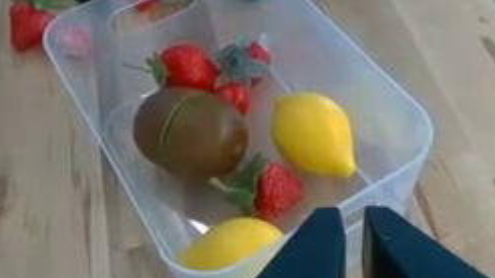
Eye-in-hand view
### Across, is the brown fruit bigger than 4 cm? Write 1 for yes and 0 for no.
1

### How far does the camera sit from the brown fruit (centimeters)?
35.5

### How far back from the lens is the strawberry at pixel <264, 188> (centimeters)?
33.9

